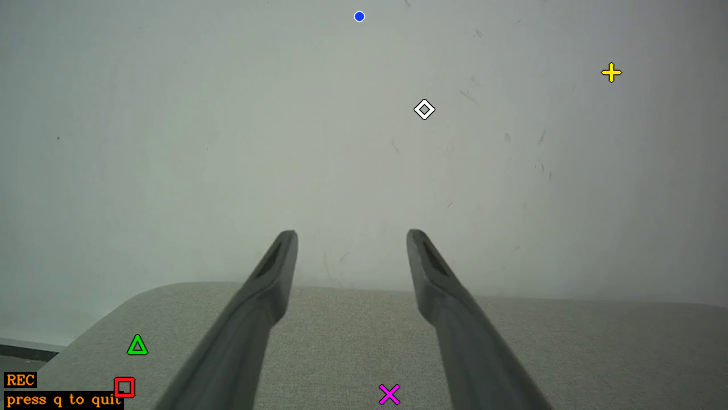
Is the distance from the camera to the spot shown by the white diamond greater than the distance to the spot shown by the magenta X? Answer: Yes.
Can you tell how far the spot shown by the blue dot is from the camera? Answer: That's 0.453 m.
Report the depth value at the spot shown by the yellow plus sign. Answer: About 0.467 m.
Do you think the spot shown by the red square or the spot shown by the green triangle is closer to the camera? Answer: The spot shown by the red square is nearer the lens.
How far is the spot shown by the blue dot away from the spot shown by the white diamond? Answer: The distance is about 0.184 m.
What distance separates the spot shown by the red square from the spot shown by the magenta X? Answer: approx 0.257 m
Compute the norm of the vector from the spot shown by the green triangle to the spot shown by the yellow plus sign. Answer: I'd say 0.807 m.
